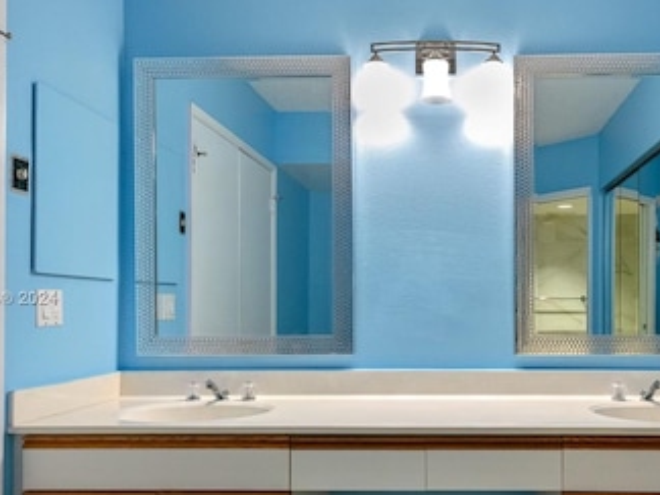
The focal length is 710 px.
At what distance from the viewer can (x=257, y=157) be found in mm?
2723

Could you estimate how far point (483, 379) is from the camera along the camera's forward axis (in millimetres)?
2467

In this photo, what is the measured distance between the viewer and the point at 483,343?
252cm

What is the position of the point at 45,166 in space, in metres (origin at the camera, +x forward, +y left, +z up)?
(2.32, 0.83, 0.24)

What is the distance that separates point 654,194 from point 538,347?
0.69 metres

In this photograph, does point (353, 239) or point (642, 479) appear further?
point (353, 239)

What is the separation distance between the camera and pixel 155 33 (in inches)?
111

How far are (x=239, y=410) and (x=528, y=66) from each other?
1588 mm

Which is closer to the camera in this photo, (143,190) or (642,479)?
(642,479)

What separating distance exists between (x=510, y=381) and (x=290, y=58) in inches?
56.0

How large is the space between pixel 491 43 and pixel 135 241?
1.48m

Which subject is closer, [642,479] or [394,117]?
[642,479]

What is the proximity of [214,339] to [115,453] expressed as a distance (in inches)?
27.4

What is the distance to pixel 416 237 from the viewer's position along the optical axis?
2.59 metres

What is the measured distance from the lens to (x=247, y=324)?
8.80 ft

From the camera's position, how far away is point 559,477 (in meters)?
1.85

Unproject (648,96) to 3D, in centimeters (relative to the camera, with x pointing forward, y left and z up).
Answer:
(247, -115, 55)

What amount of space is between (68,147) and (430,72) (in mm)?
1214

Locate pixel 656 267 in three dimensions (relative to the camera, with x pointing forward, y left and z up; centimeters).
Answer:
(241, -118, -7)

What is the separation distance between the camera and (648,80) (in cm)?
247

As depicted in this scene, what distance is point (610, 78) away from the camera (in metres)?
2.49
